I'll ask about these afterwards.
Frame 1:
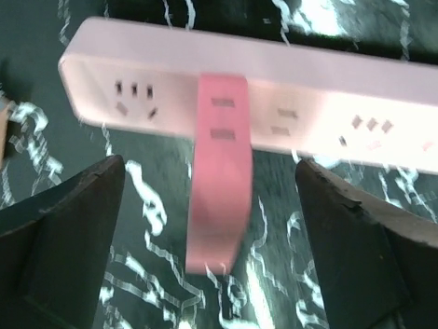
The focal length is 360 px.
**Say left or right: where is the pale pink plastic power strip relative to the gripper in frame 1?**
right

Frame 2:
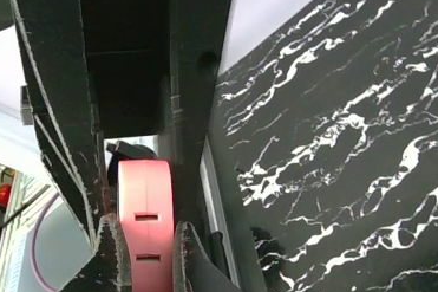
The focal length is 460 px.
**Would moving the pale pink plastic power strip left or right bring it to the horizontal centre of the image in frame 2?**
right

